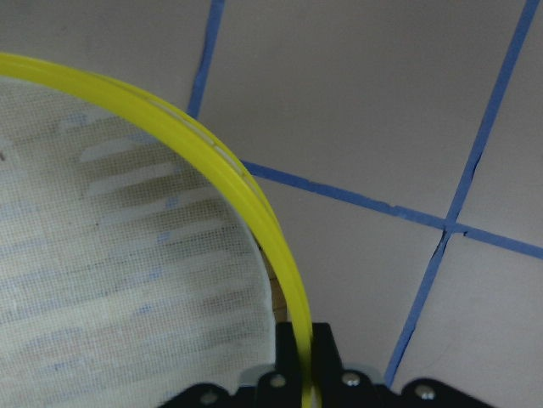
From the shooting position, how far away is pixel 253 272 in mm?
165

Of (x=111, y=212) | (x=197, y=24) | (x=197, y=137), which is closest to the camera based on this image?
(x=197, y=137)

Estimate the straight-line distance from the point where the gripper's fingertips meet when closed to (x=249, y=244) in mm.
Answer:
48

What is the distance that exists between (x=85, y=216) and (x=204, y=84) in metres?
0.192

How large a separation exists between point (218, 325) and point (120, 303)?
0.142 ft

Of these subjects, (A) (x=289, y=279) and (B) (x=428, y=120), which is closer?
(A) (x=289, y=279)

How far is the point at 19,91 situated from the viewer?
0.138 meters

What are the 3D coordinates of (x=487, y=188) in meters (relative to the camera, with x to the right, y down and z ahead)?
(0.181, -0.011, 0.337)

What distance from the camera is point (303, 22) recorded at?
309 millimetres

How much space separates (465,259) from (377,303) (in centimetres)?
8.7

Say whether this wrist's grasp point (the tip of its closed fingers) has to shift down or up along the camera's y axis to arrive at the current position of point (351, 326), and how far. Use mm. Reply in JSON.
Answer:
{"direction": "down", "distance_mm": 57}

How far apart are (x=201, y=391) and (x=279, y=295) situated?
5.5cm

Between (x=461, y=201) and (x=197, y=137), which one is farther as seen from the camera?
(x=461, y=201)

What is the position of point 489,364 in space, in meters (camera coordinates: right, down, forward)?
(0.204, 0.156, 0.374)

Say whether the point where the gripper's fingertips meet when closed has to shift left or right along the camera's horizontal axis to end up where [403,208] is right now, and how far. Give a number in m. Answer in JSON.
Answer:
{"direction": "right", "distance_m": 0.099}

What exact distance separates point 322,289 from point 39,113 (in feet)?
0.902

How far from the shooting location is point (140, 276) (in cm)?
16.6

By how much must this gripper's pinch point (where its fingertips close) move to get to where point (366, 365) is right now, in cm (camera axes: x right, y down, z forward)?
(7.5, 9.6, 21.4)

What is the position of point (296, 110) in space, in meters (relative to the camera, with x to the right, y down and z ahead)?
(0.016, -0.074, 0.324)

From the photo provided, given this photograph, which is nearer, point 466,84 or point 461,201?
point 466,84

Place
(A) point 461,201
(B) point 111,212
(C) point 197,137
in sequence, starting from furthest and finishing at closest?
(A) point 461,201, (B) point 111,212, (C) point 197,137

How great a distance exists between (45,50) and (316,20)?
21.9 cm

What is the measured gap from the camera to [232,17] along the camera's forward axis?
30.9cm

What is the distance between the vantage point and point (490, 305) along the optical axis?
1.184 ft

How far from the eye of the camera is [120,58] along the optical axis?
0.316 meters

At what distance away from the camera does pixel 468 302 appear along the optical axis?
36.0cm

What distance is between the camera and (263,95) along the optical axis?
0.321 metres
